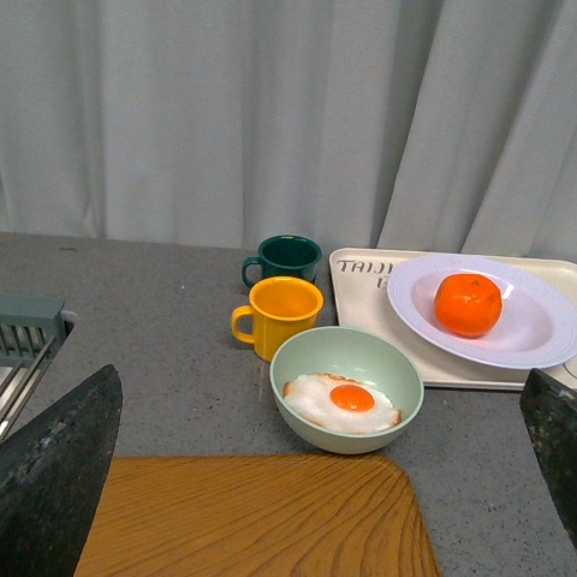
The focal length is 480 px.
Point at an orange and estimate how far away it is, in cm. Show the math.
Location: (468, 299)
Opposite edges: (434, 305), (501, 305)
Size in pixels = 501 - 434 = 67 px
Real size ≈ 7.3 cm
Distance from the camera = focal length * real size / size in pixels = 480 * 7.3 / 67 = 52.3 cm
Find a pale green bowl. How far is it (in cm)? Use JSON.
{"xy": [344, 351], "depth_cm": 48.6}
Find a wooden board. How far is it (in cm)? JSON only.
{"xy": [278, 513], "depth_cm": 36.0}
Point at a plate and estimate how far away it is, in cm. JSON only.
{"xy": [536, 333], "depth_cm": 58.4}
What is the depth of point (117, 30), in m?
0.570
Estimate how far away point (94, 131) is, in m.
0.650
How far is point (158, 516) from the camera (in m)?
0.354
